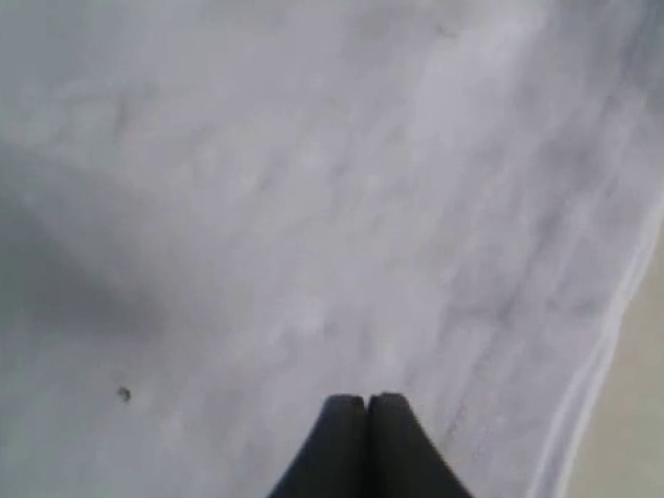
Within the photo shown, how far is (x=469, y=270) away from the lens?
17.0 cm

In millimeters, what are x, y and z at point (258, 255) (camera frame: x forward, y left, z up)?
(167, 18, -2)

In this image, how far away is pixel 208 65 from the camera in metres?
0.168

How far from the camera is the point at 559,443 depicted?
16.9 centimetres

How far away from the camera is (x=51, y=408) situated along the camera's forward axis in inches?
6.43

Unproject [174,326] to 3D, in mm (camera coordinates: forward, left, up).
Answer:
(166, 37, -18)

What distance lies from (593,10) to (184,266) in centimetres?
12.0

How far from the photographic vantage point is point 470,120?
0.172 meters

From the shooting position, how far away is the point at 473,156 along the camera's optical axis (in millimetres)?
171

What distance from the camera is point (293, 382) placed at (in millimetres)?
167

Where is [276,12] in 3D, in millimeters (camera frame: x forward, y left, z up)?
(170, 13, 57)

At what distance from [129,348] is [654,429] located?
0.129m

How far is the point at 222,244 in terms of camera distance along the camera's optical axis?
0.548 feet

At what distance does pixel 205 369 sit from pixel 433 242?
0.062 metres

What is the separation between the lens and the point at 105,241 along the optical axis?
165 mm

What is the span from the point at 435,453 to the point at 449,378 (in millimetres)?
76

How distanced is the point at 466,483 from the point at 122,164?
0.111 metres

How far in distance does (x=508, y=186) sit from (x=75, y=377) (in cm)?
11.2
